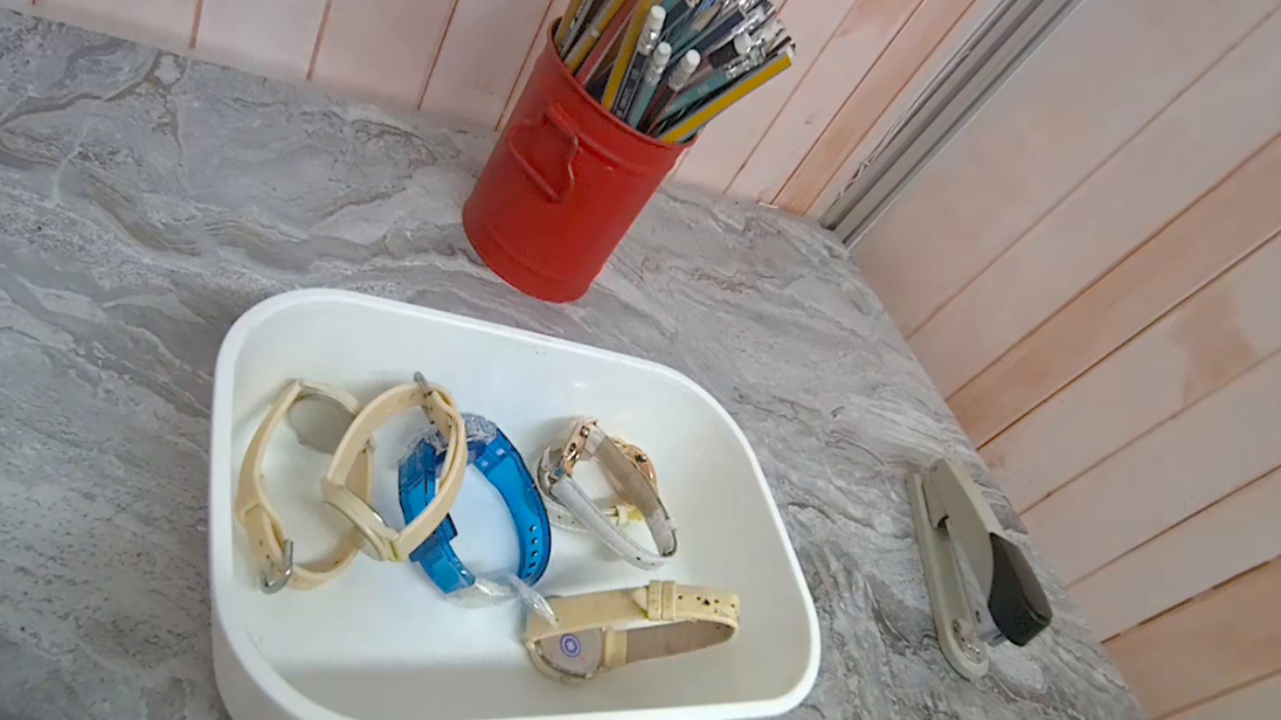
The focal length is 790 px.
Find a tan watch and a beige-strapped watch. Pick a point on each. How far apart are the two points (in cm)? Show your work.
Tan watch: at (644, 622), depth ~ 31.0 cm
Beige-strapped watch: at (255, 514), depth ~ 27.8 cm
Gap in the image plane ~ 14.6 cm
Depth gap = 31.0 - 27.8 = 3.2 cm
Straight-line distance = sqrt(gap in the image plane**2 + depth gap**2) = sqrt(14.6**2 + 3.2**2) = 14.9 cm
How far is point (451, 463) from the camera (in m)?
0.294
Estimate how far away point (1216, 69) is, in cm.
59.8
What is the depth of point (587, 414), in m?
0.378
